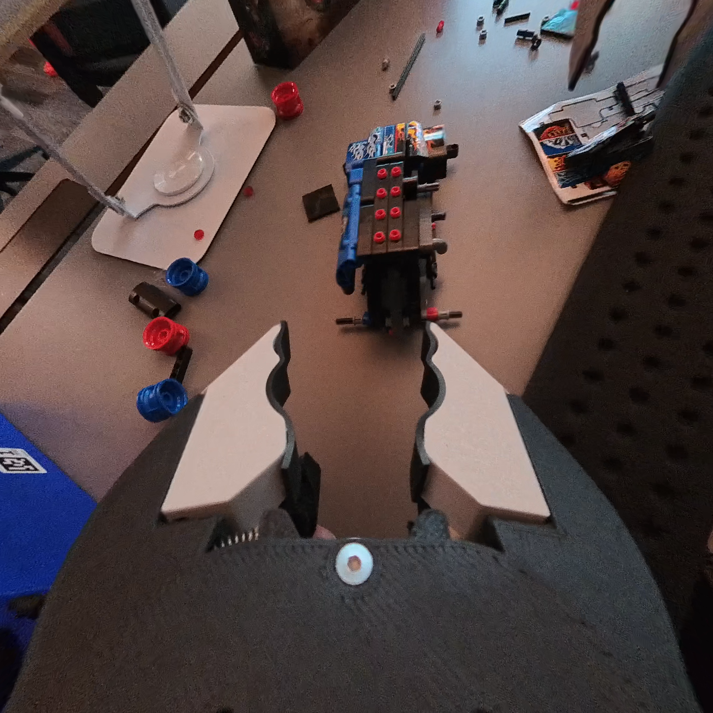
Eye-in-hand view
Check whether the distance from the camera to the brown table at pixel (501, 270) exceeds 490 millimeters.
No

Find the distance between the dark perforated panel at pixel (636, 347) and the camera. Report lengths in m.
0.177 meters

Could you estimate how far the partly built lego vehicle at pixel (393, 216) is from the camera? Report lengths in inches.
6.3 inches

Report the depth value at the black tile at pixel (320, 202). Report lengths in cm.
29.0 centimeters

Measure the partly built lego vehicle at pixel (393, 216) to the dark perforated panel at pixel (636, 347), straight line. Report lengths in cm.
16.2 centimeters

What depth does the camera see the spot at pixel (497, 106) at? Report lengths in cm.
28.1 centimeters

